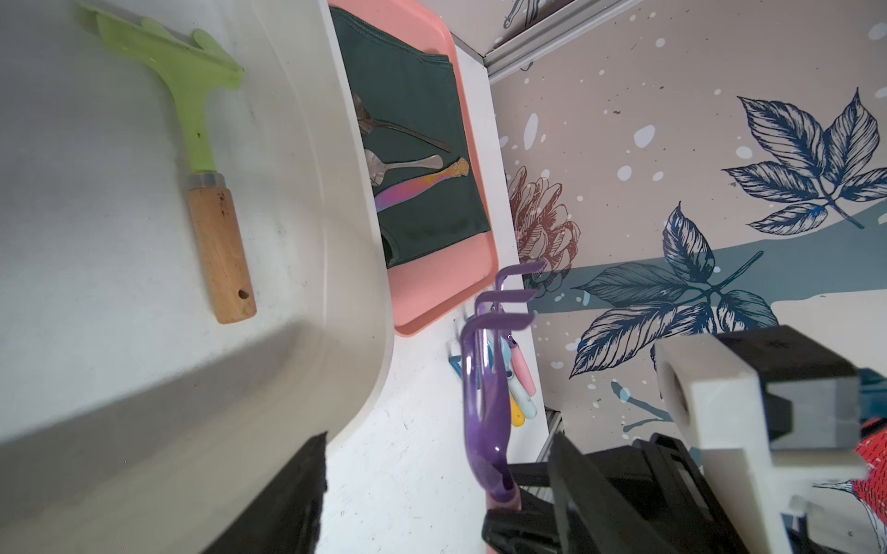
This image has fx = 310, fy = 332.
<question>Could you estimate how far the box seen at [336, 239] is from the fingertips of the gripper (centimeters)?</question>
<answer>About 17.3 cm from the box seen at [336, 239].</answer>
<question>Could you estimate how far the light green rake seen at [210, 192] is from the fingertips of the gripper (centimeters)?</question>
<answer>About 19.1 cm from the light green rake seen at [210, 192].</answer>
